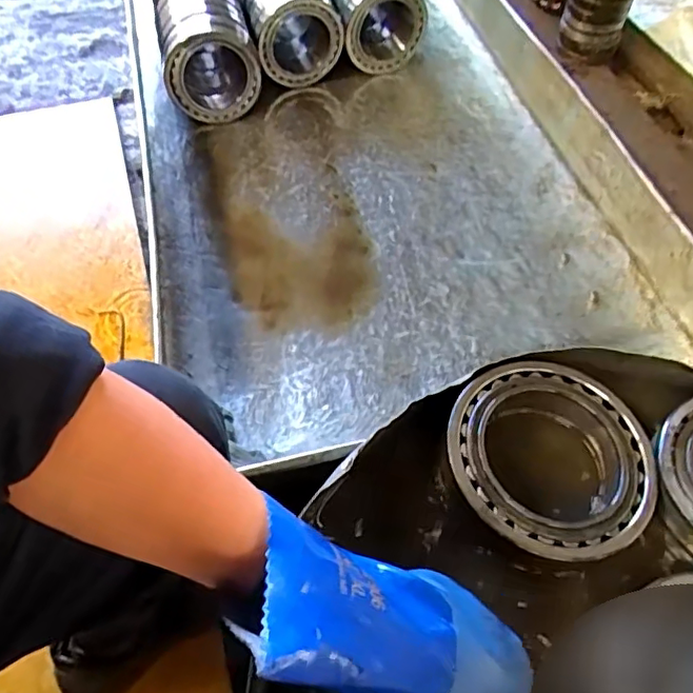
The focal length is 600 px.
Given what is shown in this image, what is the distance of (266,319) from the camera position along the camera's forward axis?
838mm

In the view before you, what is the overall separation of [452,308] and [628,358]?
0.333 m

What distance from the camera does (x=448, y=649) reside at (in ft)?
1.042

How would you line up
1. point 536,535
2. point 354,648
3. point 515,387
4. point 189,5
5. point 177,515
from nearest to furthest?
point 354,648 < point 177,515 < point 536,535 < point 515,387 < point 189,5

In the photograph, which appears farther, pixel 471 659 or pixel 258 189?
pixel 258 189

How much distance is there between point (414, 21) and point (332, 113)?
0.205m

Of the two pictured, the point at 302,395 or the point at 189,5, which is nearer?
the point at 302,395

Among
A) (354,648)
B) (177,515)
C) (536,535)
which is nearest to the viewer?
(354,648)

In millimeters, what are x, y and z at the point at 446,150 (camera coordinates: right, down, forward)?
(166, -330, 1012)

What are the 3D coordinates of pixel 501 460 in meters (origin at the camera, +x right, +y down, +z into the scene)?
(0.136, 0.100, 0.528)

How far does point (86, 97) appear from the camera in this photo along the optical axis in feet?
4.050

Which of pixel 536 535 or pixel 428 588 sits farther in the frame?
pixel 536 535

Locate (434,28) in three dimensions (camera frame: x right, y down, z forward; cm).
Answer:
(16.7, -60.9, 115.2)

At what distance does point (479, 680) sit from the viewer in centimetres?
32.3

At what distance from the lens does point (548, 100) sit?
40.45 inches

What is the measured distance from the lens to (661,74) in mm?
1098

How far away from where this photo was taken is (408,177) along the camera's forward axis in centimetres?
98.8

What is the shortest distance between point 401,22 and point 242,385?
711 millimetres

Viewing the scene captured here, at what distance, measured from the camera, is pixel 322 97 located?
3.600ft

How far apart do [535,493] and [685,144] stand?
889 mm

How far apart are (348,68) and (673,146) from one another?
0.611 m

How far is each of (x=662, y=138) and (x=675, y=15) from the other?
0.484 meters

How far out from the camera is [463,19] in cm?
111.6
